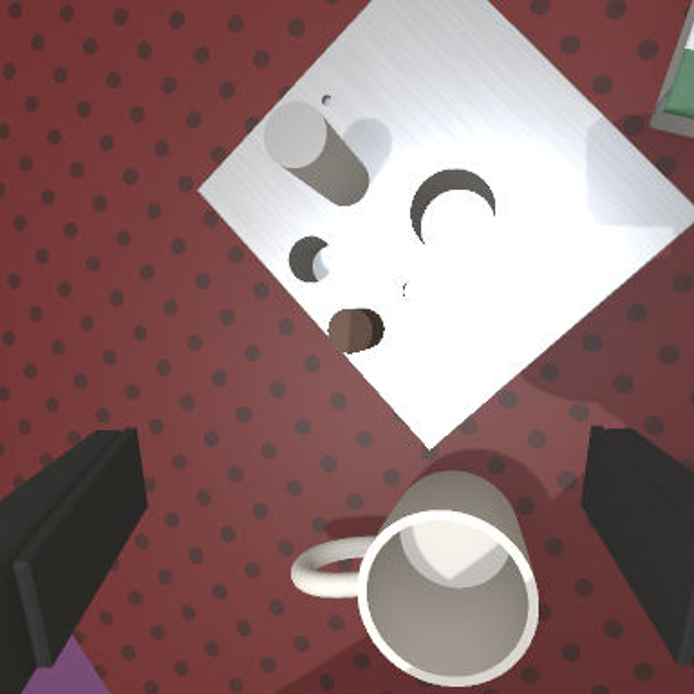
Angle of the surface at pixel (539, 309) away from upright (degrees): 90 deg
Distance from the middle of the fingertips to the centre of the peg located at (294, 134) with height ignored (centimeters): 9 cm
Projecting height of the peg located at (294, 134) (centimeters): 6 cm
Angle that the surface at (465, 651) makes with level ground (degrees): 88 deg
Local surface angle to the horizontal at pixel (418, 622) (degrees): 87 deg
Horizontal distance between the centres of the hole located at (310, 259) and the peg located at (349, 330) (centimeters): 4 cm
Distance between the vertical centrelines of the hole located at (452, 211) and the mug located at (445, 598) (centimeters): 15 cm
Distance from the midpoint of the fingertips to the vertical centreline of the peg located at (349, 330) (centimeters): 3 cm
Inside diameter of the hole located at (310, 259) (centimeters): 2 cm
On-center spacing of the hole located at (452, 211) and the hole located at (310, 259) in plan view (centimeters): 6 cm
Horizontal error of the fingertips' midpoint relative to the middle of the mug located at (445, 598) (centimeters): 8 cm
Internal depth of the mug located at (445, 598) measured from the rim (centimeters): 7 cm
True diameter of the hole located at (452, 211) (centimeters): 3 cm
